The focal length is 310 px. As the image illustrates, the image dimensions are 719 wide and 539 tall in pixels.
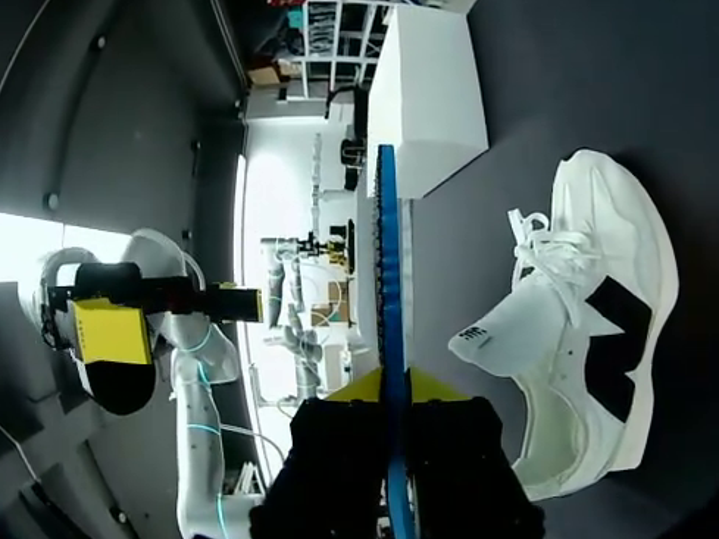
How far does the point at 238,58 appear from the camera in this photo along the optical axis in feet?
11.755

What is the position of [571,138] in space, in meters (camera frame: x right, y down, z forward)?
(0.216, -0.136, 0.244)

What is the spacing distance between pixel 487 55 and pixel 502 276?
0.363 meters

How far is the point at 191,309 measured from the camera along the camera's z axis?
20.7cm

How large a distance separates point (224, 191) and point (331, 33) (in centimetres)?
289.2

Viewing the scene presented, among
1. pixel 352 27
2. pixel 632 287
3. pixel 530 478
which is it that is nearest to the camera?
pixel 632 287

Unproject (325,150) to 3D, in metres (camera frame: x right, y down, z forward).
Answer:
(-0.525, -1.727, 4.268)

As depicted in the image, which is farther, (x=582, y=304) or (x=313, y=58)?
(x=313, y=58)

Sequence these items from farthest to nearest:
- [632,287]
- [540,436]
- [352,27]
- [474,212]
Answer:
1. [352,27]
2. [474,212]
3. [540,436]
4. [632,287]

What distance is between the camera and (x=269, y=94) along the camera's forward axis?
447.6cm

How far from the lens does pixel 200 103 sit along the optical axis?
13.066 feet

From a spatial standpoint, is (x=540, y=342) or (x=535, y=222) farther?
(x=535, y=222)

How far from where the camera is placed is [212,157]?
4451 mm

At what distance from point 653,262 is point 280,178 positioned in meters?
4.778

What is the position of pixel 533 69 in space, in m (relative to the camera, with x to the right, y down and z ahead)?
(0.211, -0.252, 0.282)

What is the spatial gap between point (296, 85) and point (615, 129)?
532.8cm

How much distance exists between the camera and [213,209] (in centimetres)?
451.0

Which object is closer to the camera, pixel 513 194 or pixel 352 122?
pixel 513 194

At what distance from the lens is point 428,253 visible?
0.747 meters

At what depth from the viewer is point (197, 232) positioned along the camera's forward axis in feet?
14.770

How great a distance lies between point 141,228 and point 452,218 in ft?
12.543

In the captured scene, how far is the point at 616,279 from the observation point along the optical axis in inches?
6.18

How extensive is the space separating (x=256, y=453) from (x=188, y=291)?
18.202 ft
